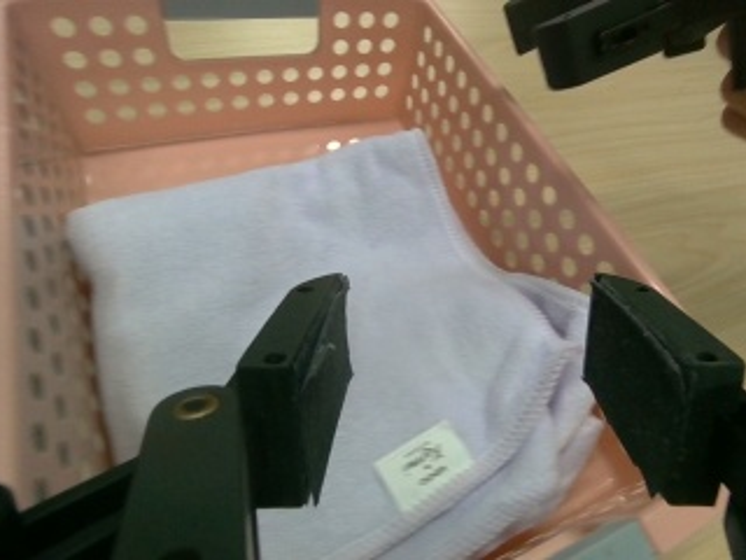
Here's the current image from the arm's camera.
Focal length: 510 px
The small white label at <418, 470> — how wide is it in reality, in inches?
Something like 0.8 in.
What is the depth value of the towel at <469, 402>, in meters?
0.213 m or so.
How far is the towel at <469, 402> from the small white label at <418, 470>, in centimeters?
3.5 cm
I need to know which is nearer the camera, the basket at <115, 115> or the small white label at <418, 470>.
the small white label
